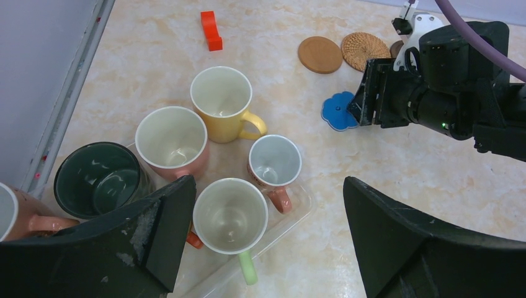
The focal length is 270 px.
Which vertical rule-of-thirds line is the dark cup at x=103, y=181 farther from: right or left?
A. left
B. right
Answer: B. right
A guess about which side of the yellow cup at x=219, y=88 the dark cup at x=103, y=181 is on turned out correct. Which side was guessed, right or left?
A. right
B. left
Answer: B. left
